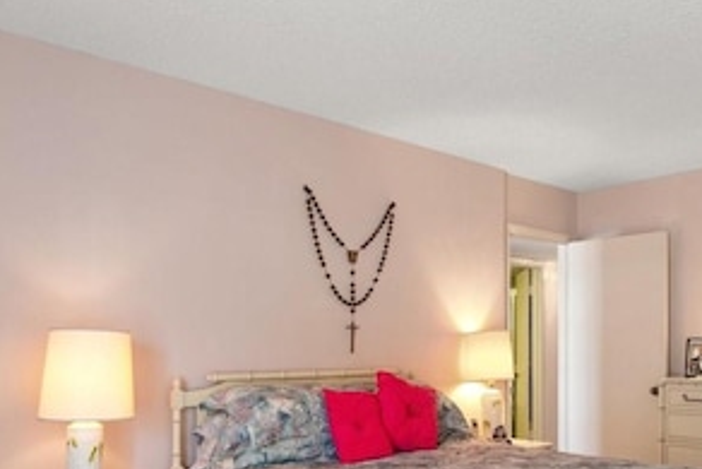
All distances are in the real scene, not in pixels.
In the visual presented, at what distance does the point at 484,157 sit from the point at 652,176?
4.49 feet

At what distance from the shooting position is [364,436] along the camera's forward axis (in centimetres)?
300

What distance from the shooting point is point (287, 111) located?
368cm

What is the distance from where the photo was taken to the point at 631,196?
5148 millimetres

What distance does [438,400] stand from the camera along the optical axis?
11.7 feet

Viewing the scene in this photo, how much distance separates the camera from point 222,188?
11.1 ft

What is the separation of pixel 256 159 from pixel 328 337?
0.99 metres

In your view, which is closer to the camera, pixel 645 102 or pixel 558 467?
pixel 558 467

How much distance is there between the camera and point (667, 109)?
3.61 m

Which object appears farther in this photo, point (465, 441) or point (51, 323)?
point (465, 441)

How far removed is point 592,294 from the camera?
203 inches

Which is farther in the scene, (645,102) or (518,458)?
(645,102)

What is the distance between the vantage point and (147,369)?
3.00 metres

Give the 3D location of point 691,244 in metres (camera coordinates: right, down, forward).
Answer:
(2.36, 0.08, 4.74)

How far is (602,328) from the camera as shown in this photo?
505 centimetres

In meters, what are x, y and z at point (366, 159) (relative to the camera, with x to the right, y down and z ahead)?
(0.10, -0.40, 4.01)

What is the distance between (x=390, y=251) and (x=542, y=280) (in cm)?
231

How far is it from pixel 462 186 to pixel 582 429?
2114 millimetres

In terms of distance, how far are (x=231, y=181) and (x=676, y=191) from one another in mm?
3205

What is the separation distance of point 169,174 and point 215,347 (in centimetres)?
80

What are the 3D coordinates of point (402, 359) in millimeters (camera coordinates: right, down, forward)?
(309, 749, 4016)
